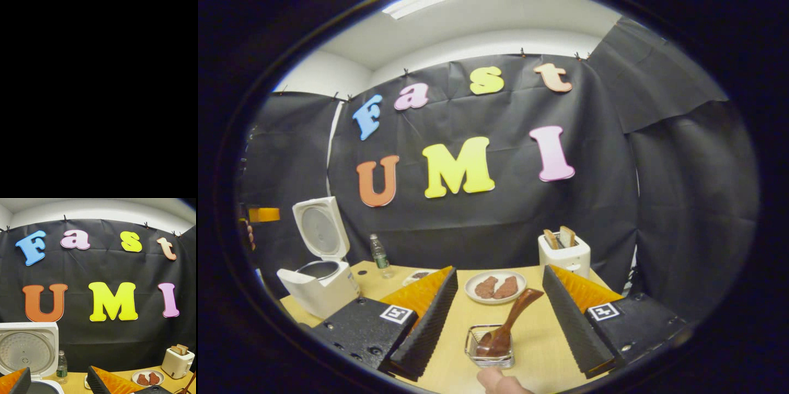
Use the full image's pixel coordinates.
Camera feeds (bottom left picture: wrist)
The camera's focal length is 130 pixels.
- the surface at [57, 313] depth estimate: 77 centimeters.
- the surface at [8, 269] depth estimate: 75 centimeters.
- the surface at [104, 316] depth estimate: 82 centimeters.
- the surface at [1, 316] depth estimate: 67 centimeters.
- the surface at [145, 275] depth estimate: 89 centimeters.
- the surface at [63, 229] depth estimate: 89 centimeters.
